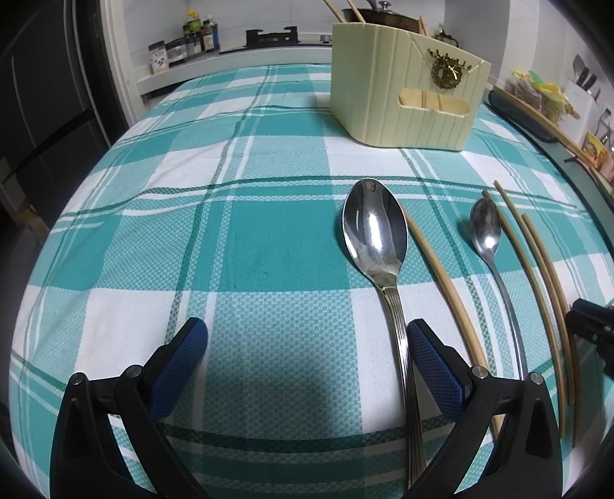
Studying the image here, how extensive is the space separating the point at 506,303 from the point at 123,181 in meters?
0.36

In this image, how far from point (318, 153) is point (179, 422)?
0.23 meters

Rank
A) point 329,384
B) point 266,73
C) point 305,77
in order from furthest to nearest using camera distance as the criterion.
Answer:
point 266,73 → point 305,77 → point 329,384

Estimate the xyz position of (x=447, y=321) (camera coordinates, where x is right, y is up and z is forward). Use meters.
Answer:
(0.080, -0.037, 0.112)

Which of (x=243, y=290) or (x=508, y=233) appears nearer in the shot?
(x=243, y=290)

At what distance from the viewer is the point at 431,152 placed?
21.9 cm

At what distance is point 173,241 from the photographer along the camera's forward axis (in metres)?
0.15

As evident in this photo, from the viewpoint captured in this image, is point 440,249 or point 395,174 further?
point 395,174

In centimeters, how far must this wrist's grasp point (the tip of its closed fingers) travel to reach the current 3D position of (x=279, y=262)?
3.4

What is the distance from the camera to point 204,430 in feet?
0.26

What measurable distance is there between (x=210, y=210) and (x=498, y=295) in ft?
0.69

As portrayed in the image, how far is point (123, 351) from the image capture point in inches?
3.91

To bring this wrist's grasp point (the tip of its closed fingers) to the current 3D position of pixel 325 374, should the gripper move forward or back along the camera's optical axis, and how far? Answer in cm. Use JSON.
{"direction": "back", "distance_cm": 3.1}

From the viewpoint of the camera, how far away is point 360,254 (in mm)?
128

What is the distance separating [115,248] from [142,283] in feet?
0.17

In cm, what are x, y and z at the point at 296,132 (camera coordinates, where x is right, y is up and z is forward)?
(-0.9, 13.1, 23.2)

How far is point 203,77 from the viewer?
1.527 ft

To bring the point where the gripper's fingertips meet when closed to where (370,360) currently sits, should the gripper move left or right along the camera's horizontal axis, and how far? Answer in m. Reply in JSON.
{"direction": "right", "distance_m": 0.032}

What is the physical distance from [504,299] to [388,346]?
0.10 meters

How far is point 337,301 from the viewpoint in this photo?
4.81 inches

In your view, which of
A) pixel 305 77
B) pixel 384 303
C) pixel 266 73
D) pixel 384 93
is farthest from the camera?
pixel 266 73

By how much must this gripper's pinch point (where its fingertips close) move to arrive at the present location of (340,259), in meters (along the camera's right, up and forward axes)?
(0.021, 0.032, 0.007)

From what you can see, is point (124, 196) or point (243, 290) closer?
point (243, 290)

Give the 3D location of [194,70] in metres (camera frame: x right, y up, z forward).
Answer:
(-0.307, 0.511, 0.458)

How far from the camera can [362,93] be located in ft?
0.59

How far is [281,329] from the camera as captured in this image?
0.11 meters

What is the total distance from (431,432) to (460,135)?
286 mm
